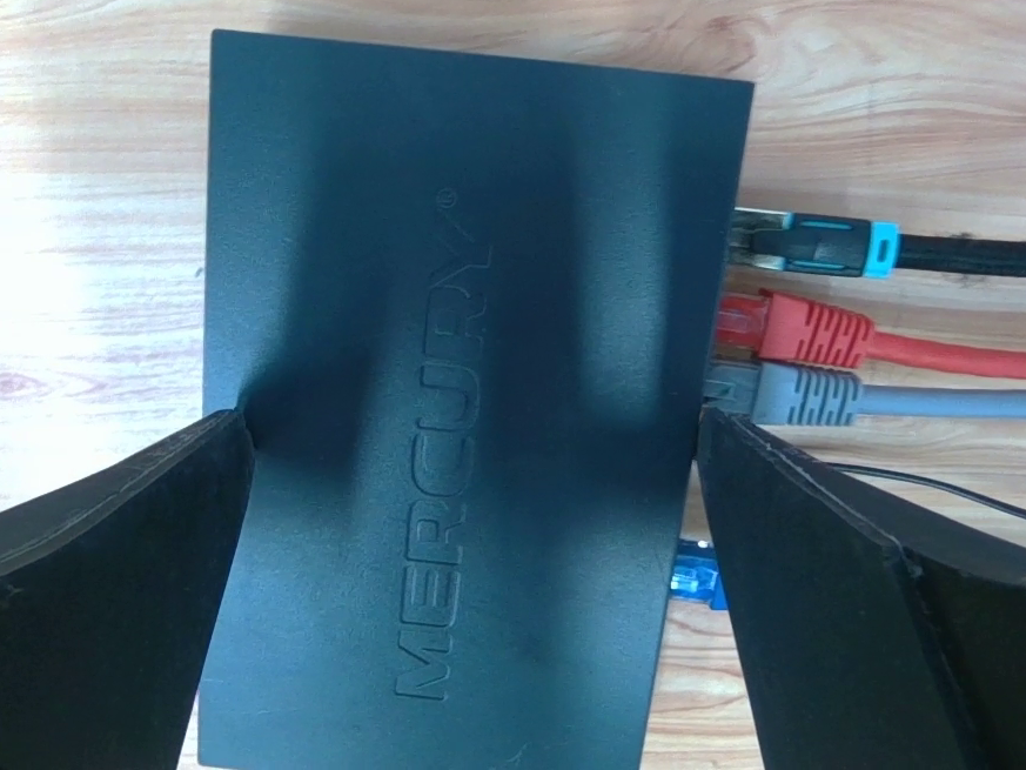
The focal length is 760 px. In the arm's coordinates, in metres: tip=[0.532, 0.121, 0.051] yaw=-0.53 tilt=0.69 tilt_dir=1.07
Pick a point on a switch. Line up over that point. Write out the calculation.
Switch: at (453, 381)
Going straight down, the gripper lands at: (469, 431)
Offset right in the image: about -0.003 m
Offset up in the image: about 0.011 m
Image right, in the arm's axes = (cos(yaw), sin(yaw)) = (cos(-0.53), sin(-0.53)) = (0.863, -0.506)
Image up, in the arm's axes = (-sin(yaw), cos(yaw)) = (0.506, 0.863)
Move = offset right * image right + offset up * image up = -0.003 * (0.863, -0.506) + 0.011 * (0.506, 0.863) = (0.003, 0.011) m
Target = tip + move = (0.532, 0.121) + (0.003, 0.011) = (0.535, 0.132) m
Length of the move = sqrt(0.003^2 + 0.011^2) = 0.011 m
Already lined up (within 0.02 m)? 0.011 < 0.02, so yes
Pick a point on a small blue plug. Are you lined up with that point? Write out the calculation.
Small blue plug: at (692, 571)
Going straight down, the gripper lands at: (469, 431)
Offset right in the image: about 0.049 m
Offset up in the image: about -0.035 m
Image right, in the arm's axes = (cos(yaw), sin(yaw)) = (cos(-0.53), sin(-0.53)) = (0.863, -0.506)
Image up, in the arm's axes = (-sin(yaw), cos(yaw)) = (0.506, 0.863)
Move = offset right * image right + offset up * image up = 0.049 * (0.863, -0.506) + (-0.035) * (0.506, 0.863) = (0.025, -0.055) m
Target = tip + move = (0.532, 0.121) + (0.025, -0.055) = (0.557, 0.066) m
Length of the move = sqrt(0.025^2 + (-0.055)^2) = 0.060 m
Lined up (within 0.02 m)? 0.060 >= 0.02, so no
